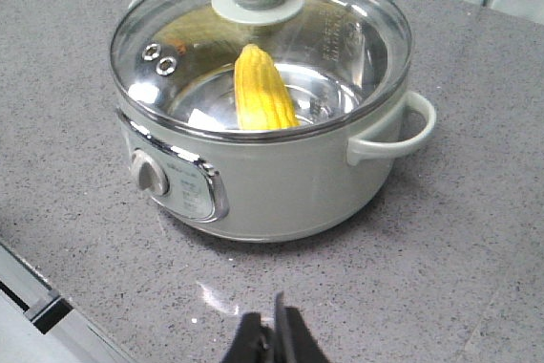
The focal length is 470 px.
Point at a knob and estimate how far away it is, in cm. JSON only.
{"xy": [148, 176], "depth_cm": 36.2}
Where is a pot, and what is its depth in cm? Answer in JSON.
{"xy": [276, 185], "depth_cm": 33.7}
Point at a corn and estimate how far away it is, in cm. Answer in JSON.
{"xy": [264, 107], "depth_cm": 39.4}
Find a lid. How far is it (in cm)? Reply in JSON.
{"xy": [339, 53], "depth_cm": 45.0}
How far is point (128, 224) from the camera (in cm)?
44.2
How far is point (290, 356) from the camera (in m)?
0.09
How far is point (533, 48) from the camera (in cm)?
58.9
